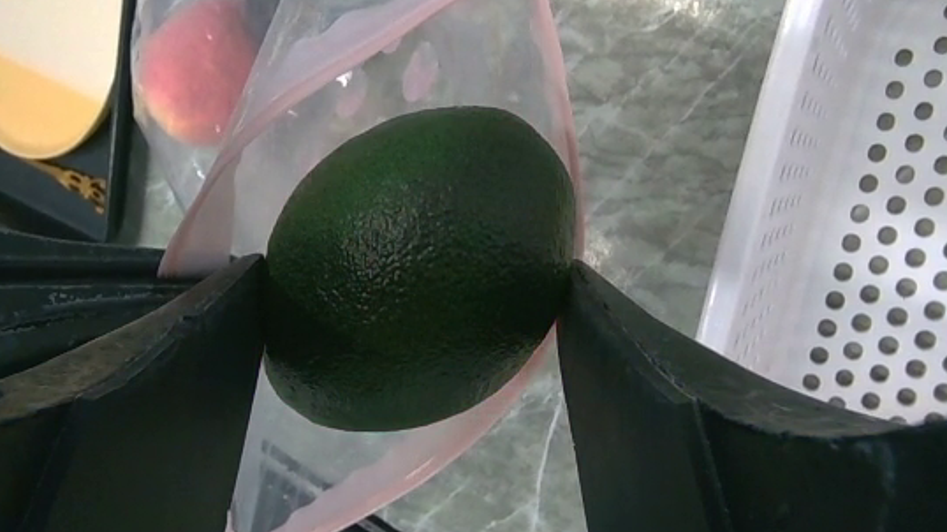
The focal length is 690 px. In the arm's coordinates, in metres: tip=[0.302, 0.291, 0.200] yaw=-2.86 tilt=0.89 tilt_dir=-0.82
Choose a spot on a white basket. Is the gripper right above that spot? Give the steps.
White basket: pixel (845, 296)
Going straight down, the gripper lands at: (409, 274)
Gap right in the image ≈ 0.087 m
Gap up in the image ≈ -0.037 m
Image right, in the arm's axes = (cos(yaw), sin(yaw)) = (cos(-2.86), sin(-2.86)) = (-0.961, -0.278)
Image up, in the arm's axes = (-sin(yaw), cos(yaw)) = (0.278, -0.961)
Move = gap right * image right + gap up * image up = 0.087 * (-0.961, -0.278) + (-0.037) * (0.278, -0.961) = (-0.094, 0.011) m
Goal = tip + move = (0.302, 0.291) + (-0.094, 0.011) = (0.208, 0.302) m
Distance to move = sqrt((-0.094)^2 + 0.011^2) = 0.095 m
Lined up (within 0.02 m)? 0.095 >= 0.02, so no
